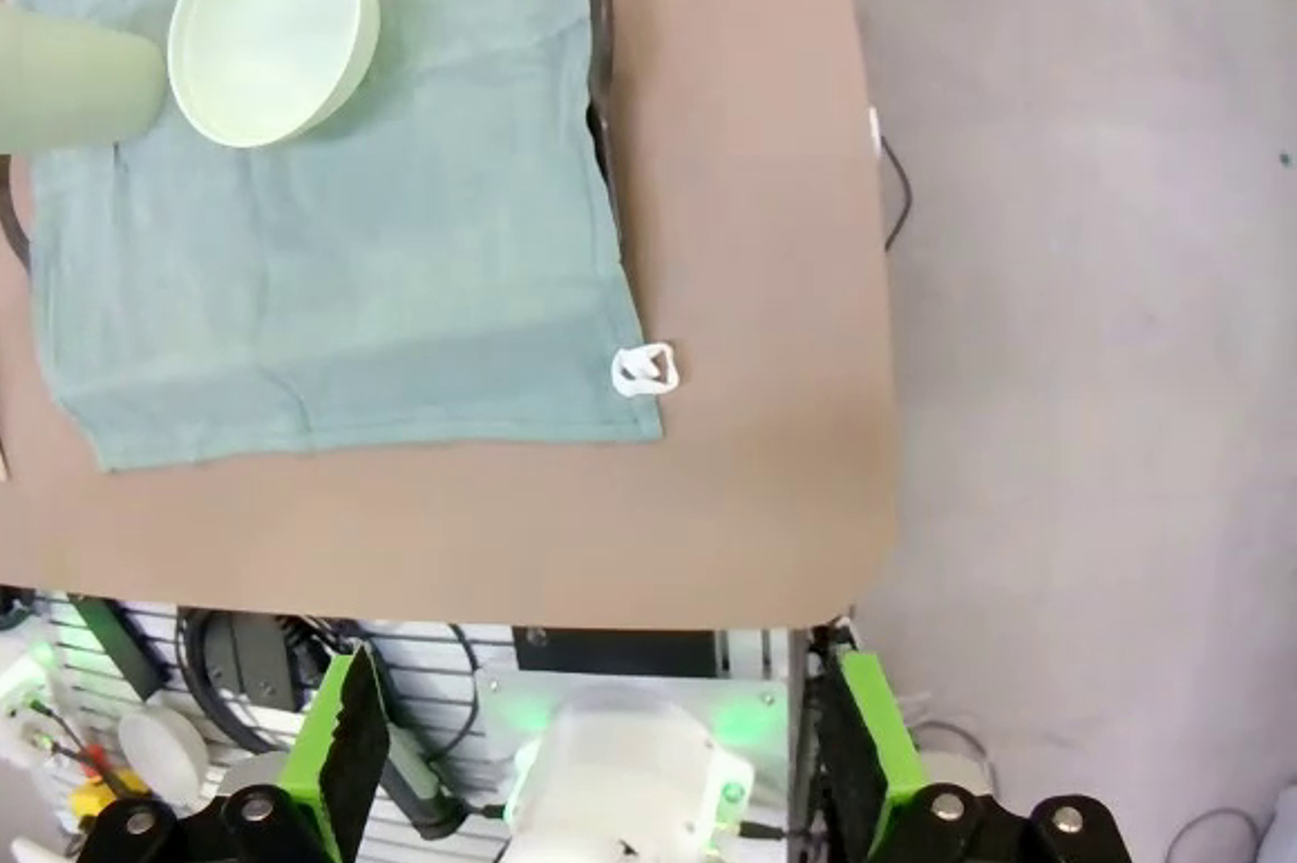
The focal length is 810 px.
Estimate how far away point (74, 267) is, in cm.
44.0
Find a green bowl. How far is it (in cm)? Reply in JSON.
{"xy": [271, 30], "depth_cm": 33.9}
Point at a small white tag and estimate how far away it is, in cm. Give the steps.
Pixel: (642, 367)
Opposite edges: (610, 373), (675, 367)
Apparent span = sqrt((675 - 610)^2 + (373 - 367)^2) = 65 px
Actual span ≈ 3.0 cm
Distance = focal length * actual span / apparent span = 810 * 3.0 / 65 = 37.4 cm
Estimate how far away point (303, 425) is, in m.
0.435
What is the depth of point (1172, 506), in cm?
112.9
